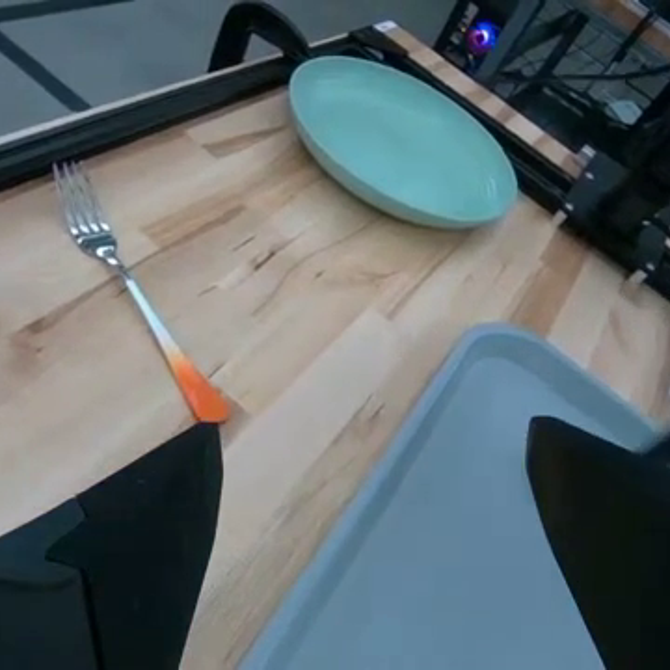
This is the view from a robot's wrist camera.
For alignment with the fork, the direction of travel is left.
